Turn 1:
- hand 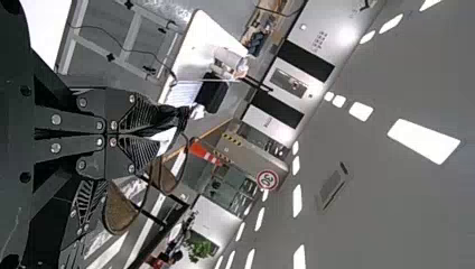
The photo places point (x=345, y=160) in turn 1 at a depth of 4.23 m.
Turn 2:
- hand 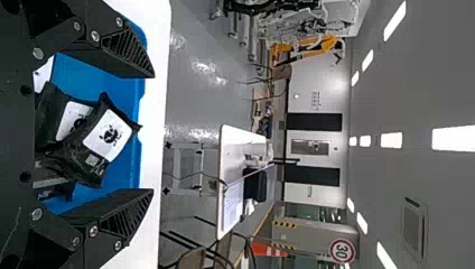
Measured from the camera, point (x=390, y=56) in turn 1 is 4.94 m away.
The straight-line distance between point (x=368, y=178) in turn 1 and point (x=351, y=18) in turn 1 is 6.57 m.
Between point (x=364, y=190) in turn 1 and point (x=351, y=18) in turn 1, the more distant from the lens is point (x=351, y=18) in turn 1.
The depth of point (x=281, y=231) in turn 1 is 5.35 m.
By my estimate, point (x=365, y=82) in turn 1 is 5.52 m from the camera.
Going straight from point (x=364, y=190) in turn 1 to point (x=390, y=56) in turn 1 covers 3.28 m.
